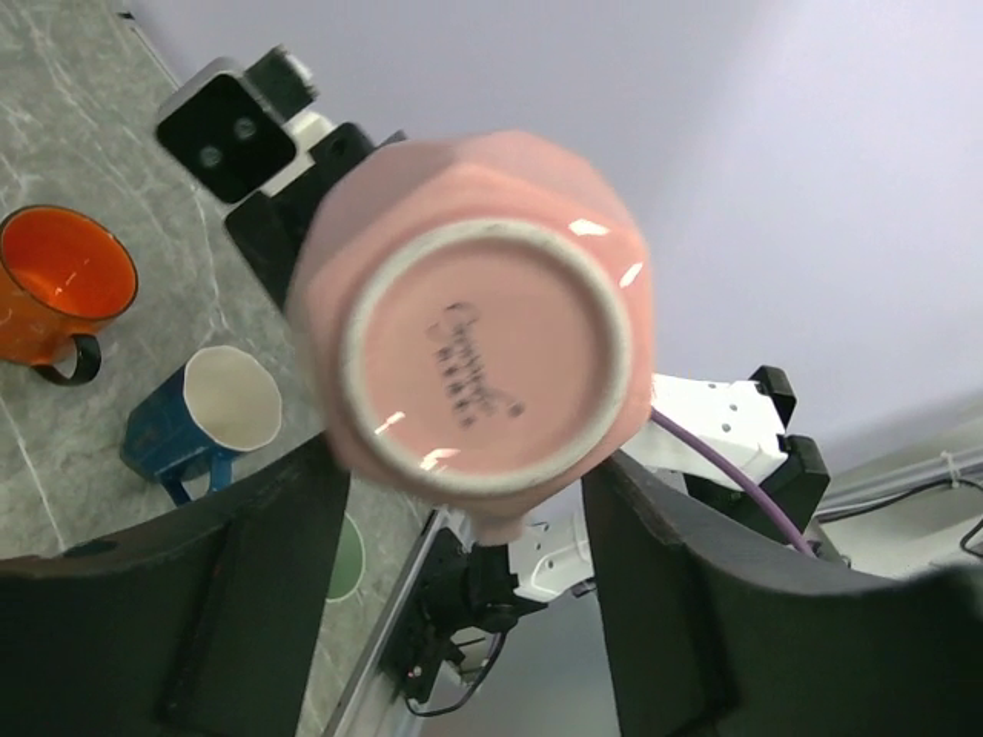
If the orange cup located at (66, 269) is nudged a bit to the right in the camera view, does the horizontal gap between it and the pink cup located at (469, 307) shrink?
yes
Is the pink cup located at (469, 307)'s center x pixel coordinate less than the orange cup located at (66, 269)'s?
no
